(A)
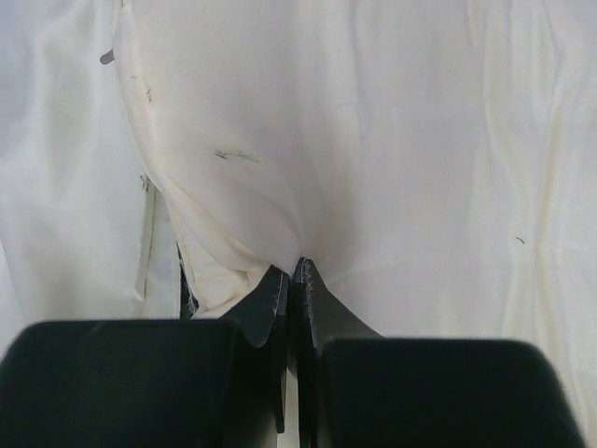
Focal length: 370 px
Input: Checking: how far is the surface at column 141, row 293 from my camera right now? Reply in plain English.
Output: The surface at column 141, row 293 is at a depth of 13 inches.
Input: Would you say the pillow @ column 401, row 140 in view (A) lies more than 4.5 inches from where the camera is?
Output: Yes.
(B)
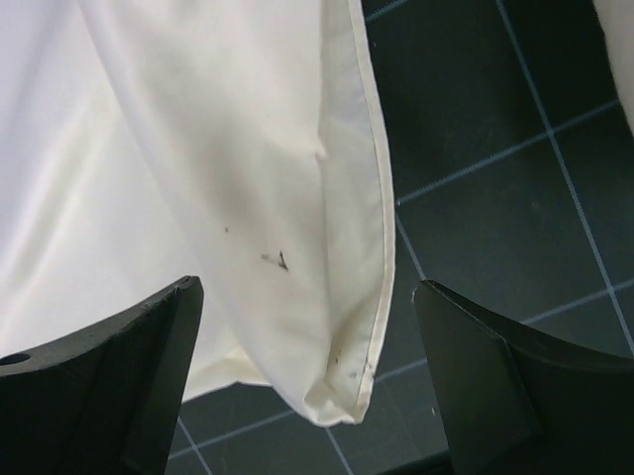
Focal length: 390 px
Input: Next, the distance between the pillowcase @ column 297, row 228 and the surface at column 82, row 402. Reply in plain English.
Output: The segment joining the pillowcase @ column 297, row 228 and the surface at column 82, row 402 has a length of 6 inches.
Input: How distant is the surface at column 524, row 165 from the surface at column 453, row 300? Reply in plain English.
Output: Between the surface at column 453, row 300 and the surface at column 524, row 165, the distance is 6 inches.
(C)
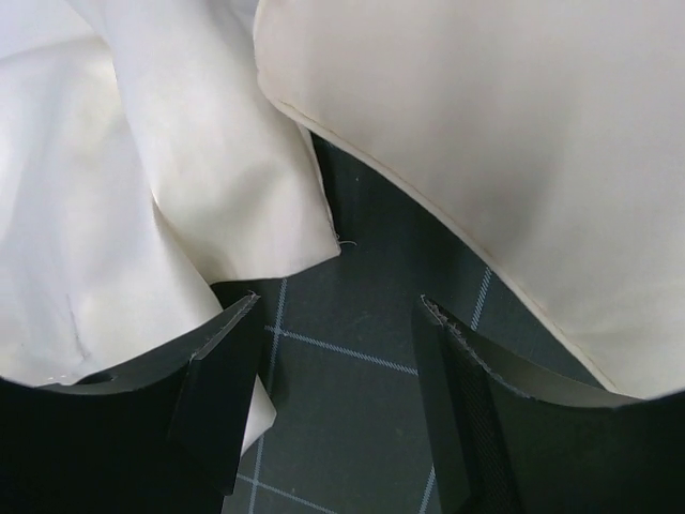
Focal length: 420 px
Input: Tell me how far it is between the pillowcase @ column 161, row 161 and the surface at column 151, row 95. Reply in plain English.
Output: The 3D distance between the pillowcase @ column 161, row 161 and the surface at column 151, row 95 comes to 1 inch.
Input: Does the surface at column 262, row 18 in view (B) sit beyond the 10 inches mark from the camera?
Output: No.
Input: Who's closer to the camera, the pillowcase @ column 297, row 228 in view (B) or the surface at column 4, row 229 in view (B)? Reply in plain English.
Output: Between the pillowcase @ column 297, row 228 in view (B) and the surface at column 4, row 229 in view (B), the lens is nearest to the pillowcase @ column 297, row 228 in view (B).
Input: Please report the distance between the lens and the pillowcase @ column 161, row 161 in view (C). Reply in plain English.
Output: Relative to the camera, the pillowcase @ column 161, row 161 in view (C) sits at a depth of 7 inches.
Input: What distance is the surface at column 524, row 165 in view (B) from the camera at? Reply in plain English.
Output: The estimated depth of the surface at column 524, row 165 in view (B) from the camera is 9 inches.
